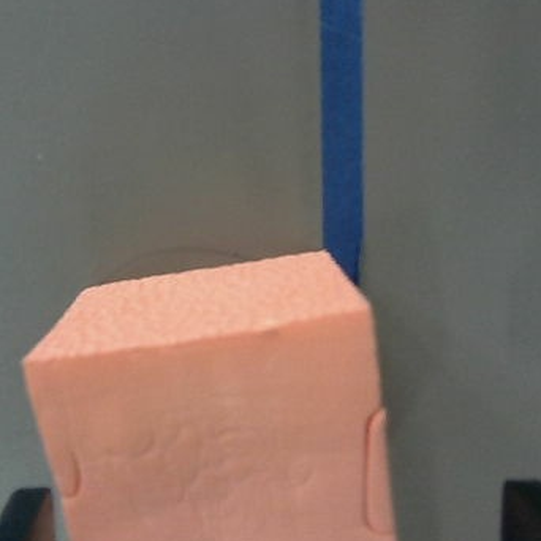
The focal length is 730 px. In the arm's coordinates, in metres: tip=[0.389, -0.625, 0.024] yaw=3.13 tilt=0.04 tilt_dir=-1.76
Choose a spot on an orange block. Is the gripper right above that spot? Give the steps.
Orange block: at (206, 401)
Spot straight below the gripper: (273, 501)
Error right in the picture ≈ -0.013 m
Error up in the picture ≈ 0.033 m
Picture right, in the arm's axes = (cos(yaw), sin(yaw)) = (cos(3.13), sin(3.13)) = (-1.000, 0.012)
Picture up, in the arm's axes = (-sin(yaw), cos(yaw)) = (-0.012, -1.000)
Move = error right * picture right + error up * picture up = -0.013 * (-1.000, 0.012) + 0.033 * (-0.012, -1.000) = (0.013, -0.033) m
Goal = tip + move = (0.389, -0.625) + (0.013, -0.033) = (0.402, -0.658) m
Length of the move = sqrt(0.013^2 + (-0.033)^2) = 0.035 m
Lined up (within 0.02 m)? 0.035 >= 0.02, so no
